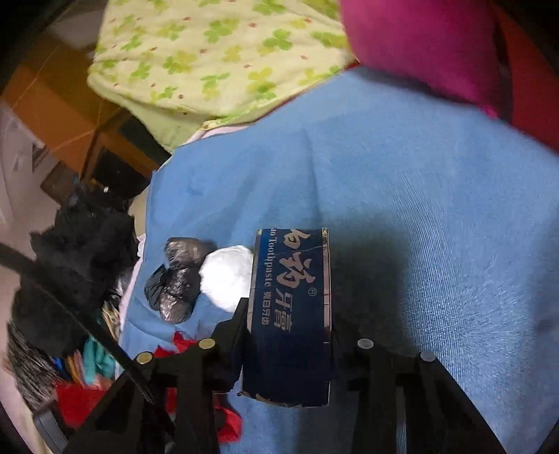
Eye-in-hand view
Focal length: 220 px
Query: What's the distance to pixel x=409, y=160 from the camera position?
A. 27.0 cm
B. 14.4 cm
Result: B. 14.4 cm
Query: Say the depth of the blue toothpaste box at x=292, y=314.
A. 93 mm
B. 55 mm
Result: A. 93 mm
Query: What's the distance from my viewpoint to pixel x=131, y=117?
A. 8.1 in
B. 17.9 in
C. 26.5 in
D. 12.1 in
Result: C. 26.5 in
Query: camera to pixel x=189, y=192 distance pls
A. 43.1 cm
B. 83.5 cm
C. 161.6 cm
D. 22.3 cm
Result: A. 43.1 cm
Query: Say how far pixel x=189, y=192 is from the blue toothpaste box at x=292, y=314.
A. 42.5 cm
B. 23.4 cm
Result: A. 42.5 cm
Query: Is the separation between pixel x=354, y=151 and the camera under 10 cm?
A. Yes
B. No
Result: B. No
